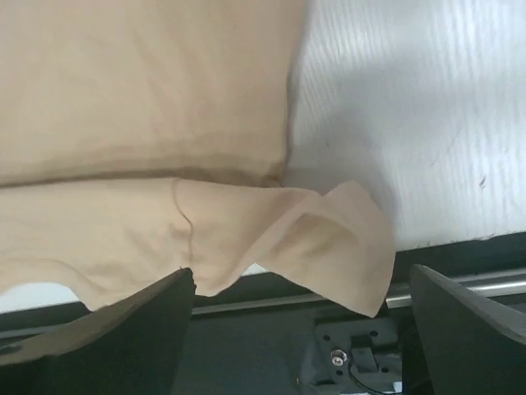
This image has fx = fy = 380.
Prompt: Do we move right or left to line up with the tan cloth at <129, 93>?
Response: Left.

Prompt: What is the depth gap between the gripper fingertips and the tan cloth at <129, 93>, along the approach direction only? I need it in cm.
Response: 15.9 centimeters.

